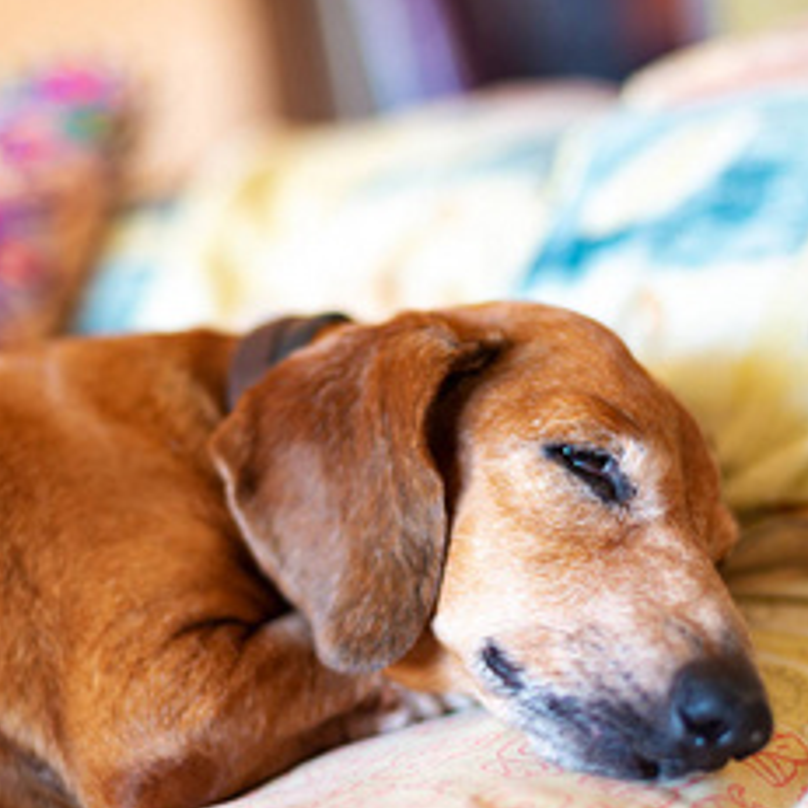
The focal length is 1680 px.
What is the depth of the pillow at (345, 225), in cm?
82.1
